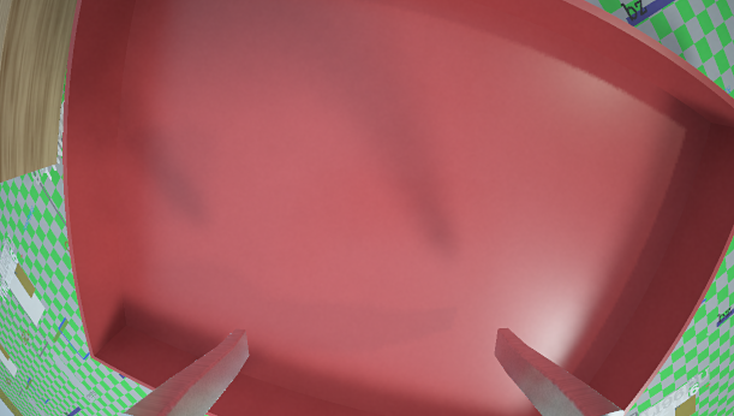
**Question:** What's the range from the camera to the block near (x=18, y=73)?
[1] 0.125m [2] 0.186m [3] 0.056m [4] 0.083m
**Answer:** [1] 0.125m

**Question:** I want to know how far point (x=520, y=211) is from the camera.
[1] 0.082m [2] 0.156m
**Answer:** [2] 0.156m

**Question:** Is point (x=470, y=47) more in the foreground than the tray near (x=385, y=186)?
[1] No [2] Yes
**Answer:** [2] Yes

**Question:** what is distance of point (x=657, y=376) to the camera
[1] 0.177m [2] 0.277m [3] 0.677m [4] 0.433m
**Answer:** [1] 0.177m

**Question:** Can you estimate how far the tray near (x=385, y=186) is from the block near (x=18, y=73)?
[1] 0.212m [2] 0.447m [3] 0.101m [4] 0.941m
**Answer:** [1] 0.212m

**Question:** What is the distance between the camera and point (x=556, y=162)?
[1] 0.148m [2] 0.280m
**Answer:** [1] 0.148m

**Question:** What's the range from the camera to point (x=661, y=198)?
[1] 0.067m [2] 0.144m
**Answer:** [2] 0.144m

